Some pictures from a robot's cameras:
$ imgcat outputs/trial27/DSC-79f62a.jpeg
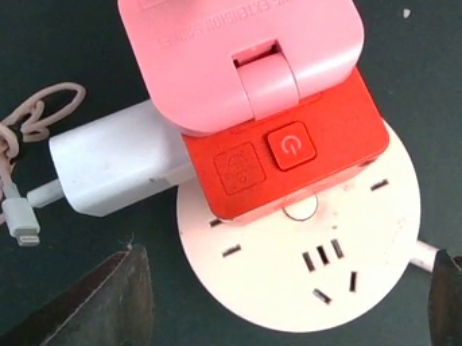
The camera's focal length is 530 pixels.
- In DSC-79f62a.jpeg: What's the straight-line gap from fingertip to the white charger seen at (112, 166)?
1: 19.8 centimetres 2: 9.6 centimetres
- 2
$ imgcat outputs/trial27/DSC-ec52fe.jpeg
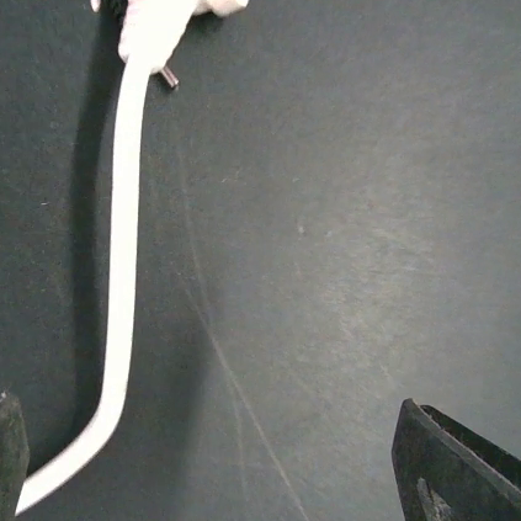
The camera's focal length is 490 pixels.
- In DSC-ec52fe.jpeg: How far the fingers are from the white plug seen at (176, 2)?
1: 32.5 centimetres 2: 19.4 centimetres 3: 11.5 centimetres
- 3
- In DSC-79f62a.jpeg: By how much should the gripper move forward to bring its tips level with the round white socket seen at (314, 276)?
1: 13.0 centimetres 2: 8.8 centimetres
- 2
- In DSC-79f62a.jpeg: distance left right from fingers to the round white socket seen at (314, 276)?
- right: 0.9 centimetres
